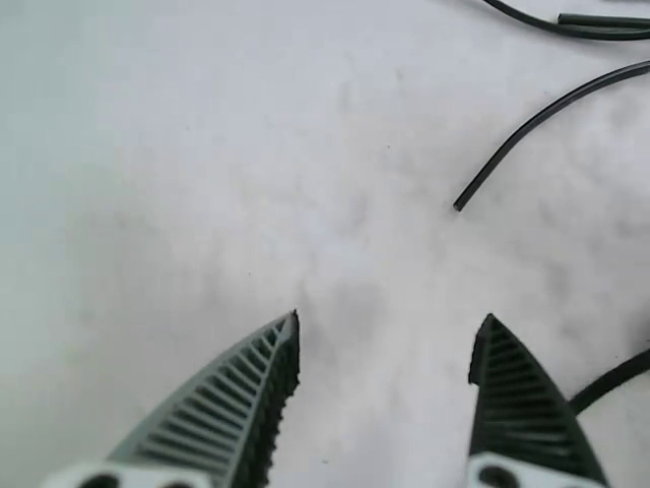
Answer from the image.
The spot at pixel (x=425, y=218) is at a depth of 158 mm.
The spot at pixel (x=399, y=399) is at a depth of 150 mm.
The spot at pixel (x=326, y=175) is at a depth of 166 mm.
